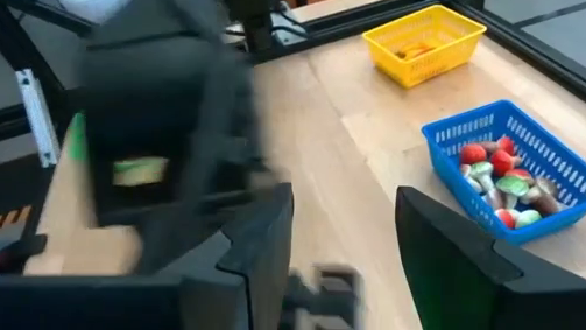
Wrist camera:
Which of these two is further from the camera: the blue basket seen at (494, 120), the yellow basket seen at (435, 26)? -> the yellow basket
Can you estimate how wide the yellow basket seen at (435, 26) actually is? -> 16.1 centimeters
